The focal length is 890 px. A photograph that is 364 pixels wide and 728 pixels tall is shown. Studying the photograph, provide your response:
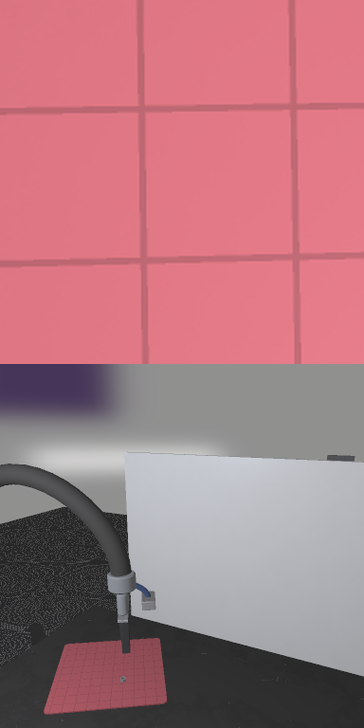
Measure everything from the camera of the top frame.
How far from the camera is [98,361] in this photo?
15.6 cm

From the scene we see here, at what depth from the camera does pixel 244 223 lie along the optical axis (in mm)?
151

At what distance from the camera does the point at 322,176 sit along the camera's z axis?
5.86 inches

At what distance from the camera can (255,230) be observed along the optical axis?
15.1 cm
